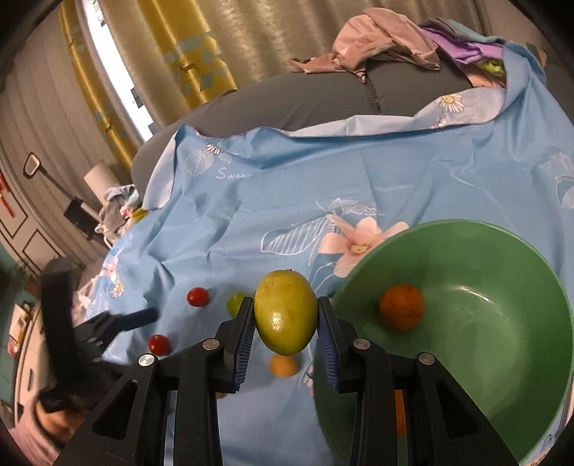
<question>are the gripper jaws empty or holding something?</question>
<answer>holding a yellow-green fruit</answer>
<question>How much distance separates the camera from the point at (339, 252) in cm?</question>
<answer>23.0 cm</answer>
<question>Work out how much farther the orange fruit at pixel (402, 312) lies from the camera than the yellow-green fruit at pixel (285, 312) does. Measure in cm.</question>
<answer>5.6 cm</answer>
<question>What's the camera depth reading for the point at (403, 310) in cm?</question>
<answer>15.8 cm</answer>
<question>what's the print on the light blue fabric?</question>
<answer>flowers and leaves</answer>
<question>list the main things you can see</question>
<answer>gripper, fruits, green bowl, printed cloth, couch, clothes, curtains</answer>
